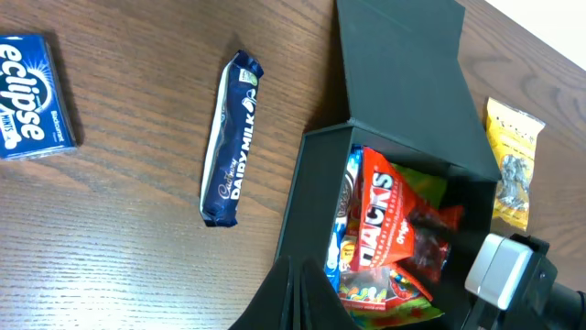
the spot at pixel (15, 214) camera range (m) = 0.206
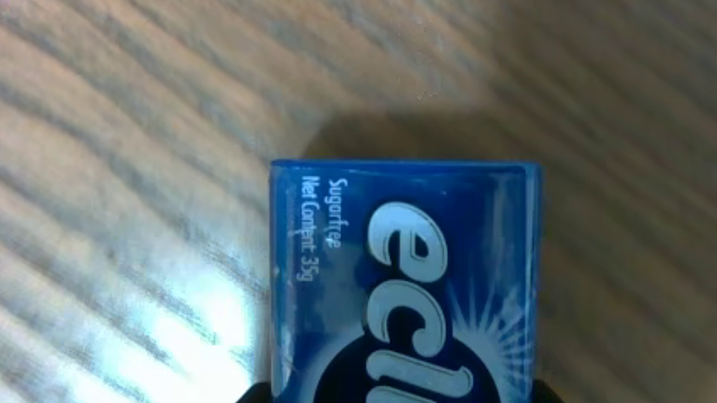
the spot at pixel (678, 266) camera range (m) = 0.096
